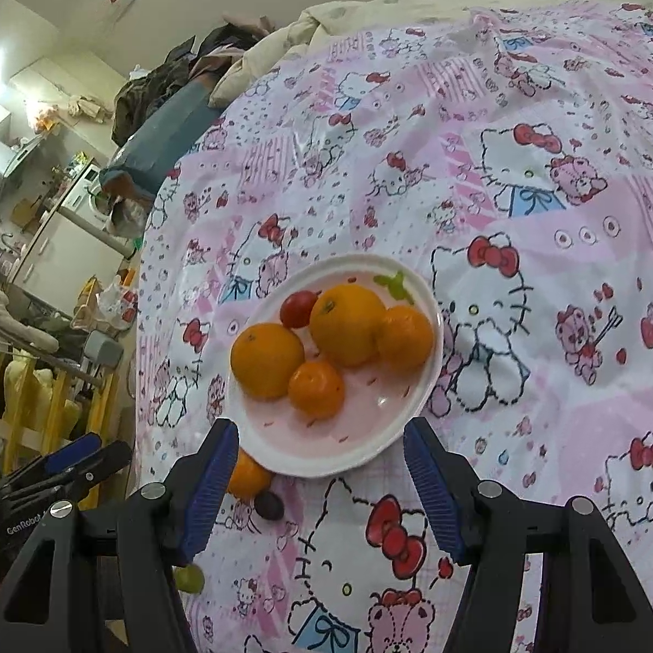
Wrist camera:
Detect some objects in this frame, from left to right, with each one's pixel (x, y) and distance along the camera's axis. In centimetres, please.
white plastic bag: [117, 306]; 176.2 cm
green fruit: [190, 579]; 23.0 cm
orange fruit: [248, 478]; 24.5 cm
orange fruit: [264, 357]; 26.7 cm
dark purple fruit: [268, 505]; 24.3 cm
red cherry tomato: [295, 311]; 28.3 cm
orange fruit: [316, 389]; 24.2 cm
orange fruit: [344, 320]; 23.9 cm
white plate: [379, 403]; 24.3 cm
orange fruit: [404, 336]; 21.1 cm

